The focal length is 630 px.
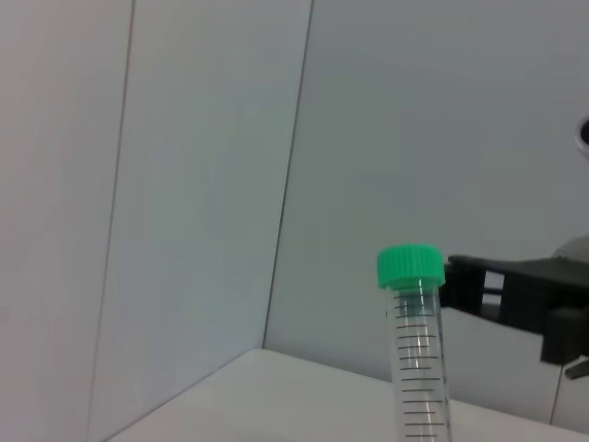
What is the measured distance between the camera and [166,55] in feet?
1.802

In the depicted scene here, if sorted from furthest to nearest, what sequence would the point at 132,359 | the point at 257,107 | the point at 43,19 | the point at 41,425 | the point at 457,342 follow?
the point at 457,342 → the point at 257,107 → the point at 132,359 → the point at 41,425 → the point at 43,19

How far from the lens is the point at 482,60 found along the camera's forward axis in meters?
0.814

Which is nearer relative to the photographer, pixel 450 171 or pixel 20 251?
pixel 20 251

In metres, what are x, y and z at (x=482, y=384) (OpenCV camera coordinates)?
(0.249, 0.217, 0.844)

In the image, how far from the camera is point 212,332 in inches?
29.68

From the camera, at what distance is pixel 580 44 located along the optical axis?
78.0cm

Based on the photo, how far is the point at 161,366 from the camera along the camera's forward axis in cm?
65.0

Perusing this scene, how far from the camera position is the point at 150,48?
52.6cm

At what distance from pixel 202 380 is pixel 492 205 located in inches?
16.91

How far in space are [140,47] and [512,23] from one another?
502 mm

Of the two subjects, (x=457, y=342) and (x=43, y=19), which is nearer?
(x=43, y=19)

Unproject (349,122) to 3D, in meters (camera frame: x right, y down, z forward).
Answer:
(0.076, -0.137, 0.870)

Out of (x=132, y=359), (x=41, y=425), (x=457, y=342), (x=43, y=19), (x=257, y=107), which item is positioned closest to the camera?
(x=43, y=19)

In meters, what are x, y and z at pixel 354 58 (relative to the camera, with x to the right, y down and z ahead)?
(0.082, -0.222, 0.862)

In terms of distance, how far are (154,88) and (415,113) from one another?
0.413 meters

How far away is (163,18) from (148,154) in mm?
116

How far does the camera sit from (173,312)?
65.2 cm

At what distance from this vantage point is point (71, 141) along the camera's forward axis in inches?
17.93

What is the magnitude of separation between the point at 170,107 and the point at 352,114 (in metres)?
0.357

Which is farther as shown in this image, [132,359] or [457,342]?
[457,342]

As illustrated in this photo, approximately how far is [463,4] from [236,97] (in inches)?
13.23

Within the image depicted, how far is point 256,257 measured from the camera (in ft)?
2.768
